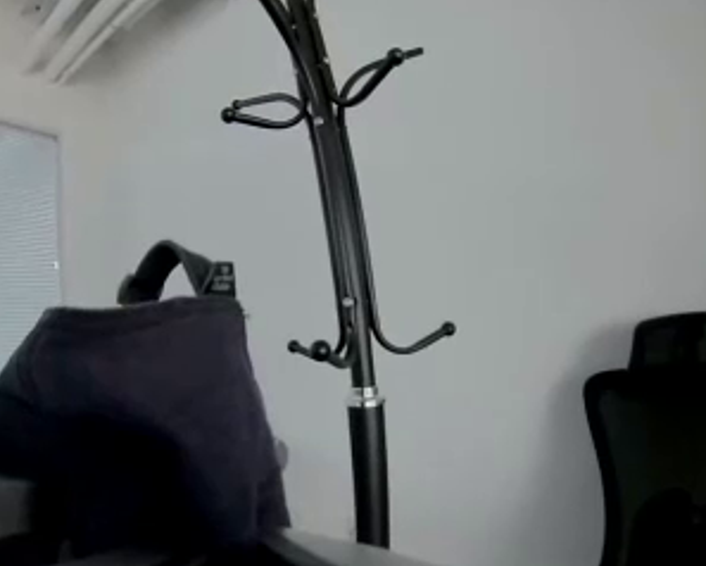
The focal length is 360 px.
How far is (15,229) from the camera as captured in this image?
130.6 cm

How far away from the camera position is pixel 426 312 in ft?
3.49

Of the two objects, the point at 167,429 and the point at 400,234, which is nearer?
the point at 167,429

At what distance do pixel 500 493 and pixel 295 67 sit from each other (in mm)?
1101

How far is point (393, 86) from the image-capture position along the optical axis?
3.781ft

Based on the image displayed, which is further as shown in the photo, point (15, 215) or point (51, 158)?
point (51, 158)

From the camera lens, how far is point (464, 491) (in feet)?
3.15

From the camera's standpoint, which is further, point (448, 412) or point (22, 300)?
point (22, 300)

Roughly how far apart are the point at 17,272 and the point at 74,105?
3.758 ft

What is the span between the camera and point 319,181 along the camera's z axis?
0.49m

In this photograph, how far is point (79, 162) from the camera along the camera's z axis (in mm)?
1665

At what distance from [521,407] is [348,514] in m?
0.65

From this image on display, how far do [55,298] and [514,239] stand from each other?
6.465 ft

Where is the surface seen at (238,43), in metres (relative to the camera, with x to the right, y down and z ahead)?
(-0.428, -1.075, 1.437)

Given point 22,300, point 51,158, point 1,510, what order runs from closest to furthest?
point 1,510, point 22,300, point 51,158

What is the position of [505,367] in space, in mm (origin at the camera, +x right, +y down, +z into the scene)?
(415, 212, 972)

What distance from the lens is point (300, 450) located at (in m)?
1.16

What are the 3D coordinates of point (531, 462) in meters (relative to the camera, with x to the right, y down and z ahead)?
(0.510, 0.456, 0.915)

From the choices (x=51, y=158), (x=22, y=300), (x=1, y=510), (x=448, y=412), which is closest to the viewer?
(x=1, y=510)

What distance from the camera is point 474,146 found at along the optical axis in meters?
1.05

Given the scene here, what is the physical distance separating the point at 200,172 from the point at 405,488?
1.44m

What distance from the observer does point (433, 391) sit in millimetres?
1032

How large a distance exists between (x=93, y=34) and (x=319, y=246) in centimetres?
176.9
